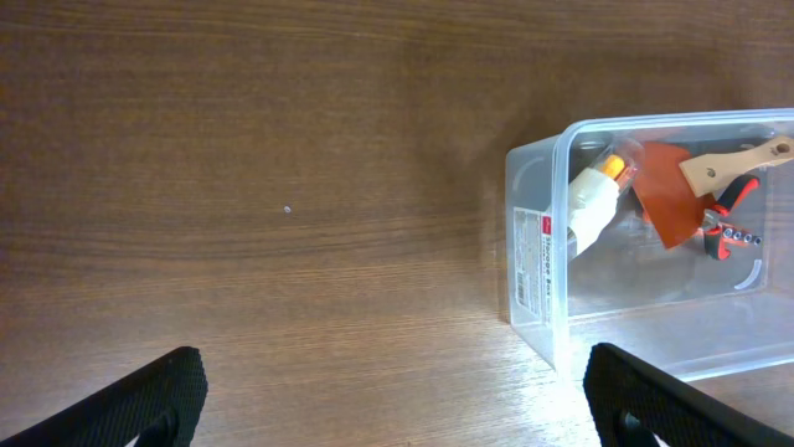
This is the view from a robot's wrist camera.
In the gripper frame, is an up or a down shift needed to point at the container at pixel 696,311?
Down
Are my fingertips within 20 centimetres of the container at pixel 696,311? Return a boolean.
False
